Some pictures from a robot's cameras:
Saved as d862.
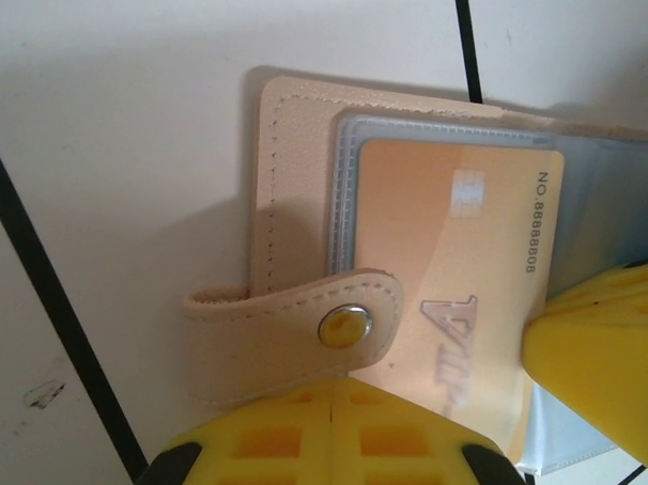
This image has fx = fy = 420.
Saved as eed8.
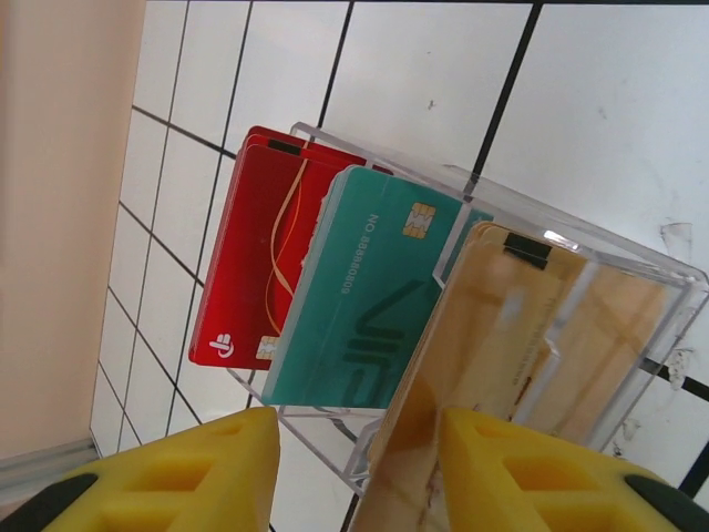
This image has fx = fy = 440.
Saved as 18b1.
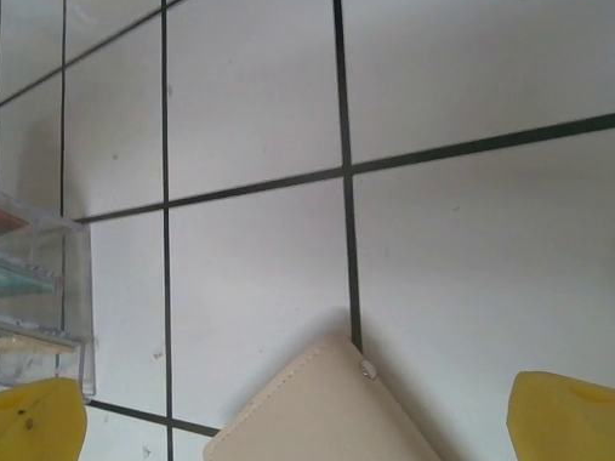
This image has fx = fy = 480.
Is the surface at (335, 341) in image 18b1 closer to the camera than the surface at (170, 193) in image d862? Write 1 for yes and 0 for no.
0
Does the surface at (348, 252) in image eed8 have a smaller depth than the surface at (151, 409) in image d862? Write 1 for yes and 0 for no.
0
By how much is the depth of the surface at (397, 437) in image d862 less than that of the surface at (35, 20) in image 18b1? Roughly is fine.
0.25 meters
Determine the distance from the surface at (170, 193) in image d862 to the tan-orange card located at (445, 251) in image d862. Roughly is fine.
0.06 meters
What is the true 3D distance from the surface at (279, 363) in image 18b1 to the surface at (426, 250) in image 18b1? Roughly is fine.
0.07 meters
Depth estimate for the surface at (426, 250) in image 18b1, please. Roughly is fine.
0.15 meters
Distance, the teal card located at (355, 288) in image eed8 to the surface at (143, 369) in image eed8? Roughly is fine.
0.36 meters
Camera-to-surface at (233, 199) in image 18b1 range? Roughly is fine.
0.20 meters
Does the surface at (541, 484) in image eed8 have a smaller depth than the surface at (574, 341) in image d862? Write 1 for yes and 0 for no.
1
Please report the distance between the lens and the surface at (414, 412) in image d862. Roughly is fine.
0.07 meters
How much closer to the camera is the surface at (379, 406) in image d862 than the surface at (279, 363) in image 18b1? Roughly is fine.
0.11 meters
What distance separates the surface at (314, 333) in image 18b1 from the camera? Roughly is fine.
0.17 meters
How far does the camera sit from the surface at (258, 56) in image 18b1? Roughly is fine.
0.20 meters
